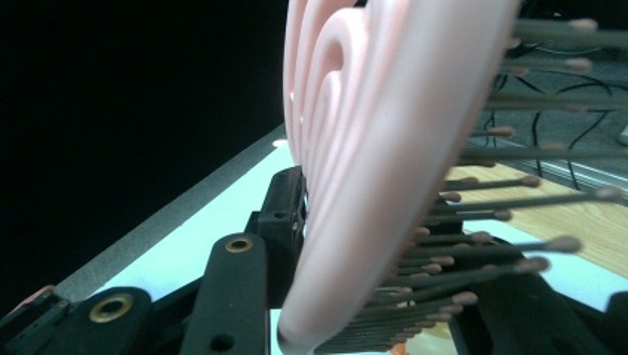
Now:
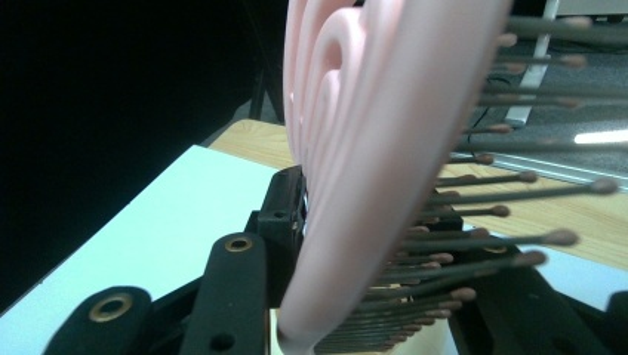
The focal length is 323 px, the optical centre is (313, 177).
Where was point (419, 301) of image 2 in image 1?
on the gripper
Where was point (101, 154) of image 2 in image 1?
[206, 121]
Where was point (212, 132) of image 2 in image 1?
hidden
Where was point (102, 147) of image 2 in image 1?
[208, 114]
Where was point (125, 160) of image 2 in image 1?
[223, 128]
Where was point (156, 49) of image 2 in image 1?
[262, 30]
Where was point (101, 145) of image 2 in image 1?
[207, 113]
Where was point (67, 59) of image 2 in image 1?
[192, 36]
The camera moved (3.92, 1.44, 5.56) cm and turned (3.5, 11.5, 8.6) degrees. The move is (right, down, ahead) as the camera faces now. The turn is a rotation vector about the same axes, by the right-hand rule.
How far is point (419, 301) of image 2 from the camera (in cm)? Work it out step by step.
In image 1: it moves with the camera, so can't triangulate
Depth by eye ≈ 6.9 cm
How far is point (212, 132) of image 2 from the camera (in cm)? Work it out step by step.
In image 1: hidden, so can't triangulate
Depth by eye ≈ 137.4 cm
